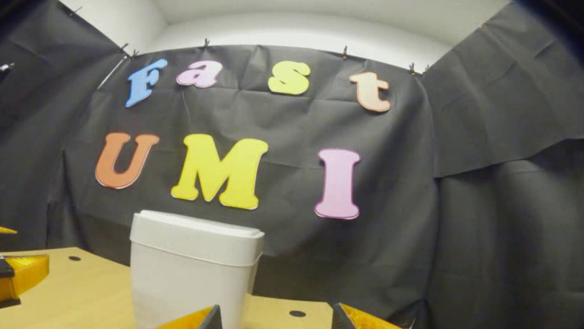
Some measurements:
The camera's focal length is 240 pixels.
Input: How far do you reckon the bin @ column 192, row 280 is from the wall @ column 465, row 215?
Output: about 86.0 cm
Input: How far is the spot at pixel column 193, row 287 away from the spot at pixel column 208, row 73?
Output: about 112.8 cm
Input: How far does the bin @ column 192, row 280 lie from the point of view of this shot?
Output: about 24.6 cm
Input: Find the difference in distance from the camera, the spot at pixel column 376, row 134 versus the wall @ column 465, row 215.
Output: about 28.5 cm
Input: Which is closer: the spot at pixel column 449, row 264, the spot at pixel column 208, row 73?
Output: the spot at pixel column 449, row 264
